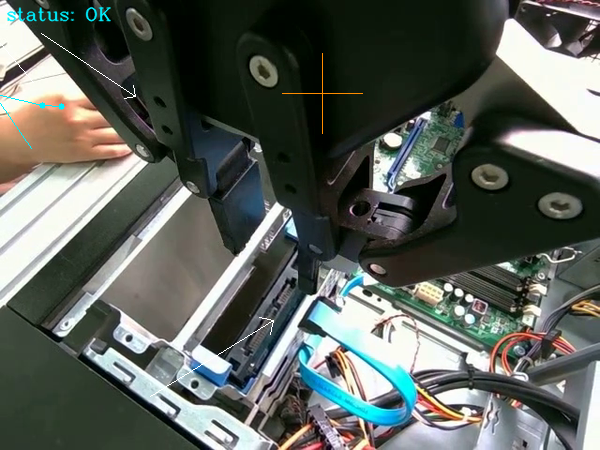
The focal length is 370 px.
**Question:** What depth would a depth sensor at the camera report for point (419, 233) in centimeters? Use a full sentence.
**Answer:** The camera depth at point (419, 233) is 9.2 cm.

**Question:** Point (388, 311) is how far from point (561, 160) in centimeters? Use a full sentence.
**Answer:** Measured in 3D, the distance from point (561, 160) to point (388, 311) is 26.3 cm.

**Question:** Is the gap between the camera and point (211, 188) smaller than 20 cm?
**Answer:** Yes.

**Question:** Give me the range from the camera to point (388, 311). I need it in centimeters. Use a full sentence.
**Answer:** Relative to the camera, point (388, 311) sits at a depth of 30.7 cm.

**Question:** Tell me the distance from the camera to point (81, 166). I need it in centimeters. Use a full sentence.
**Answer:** The depth of point (81, 166) is 41.1 cm.

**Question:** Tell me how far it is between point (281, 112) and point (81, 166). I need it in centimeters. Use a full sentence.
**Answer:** The distance from point (281, 112) to point (81, 166) is 41.9 cm.

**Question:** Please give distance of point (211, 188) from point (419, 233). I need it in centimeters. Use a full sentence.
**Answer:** Point (211, 188) and point (419, 233) sit about 6.7 cm from each other.

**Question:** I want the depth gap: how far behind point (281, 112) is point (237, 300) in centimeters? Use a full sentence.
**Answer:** The distance from the camera to point (237, 300) exceeds that to point (281, 112) by 9.9 cm.

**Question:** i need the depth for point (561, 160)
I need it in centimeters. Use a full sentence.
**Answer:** The camera is separated from point (561, 160) by 5.9 cm.

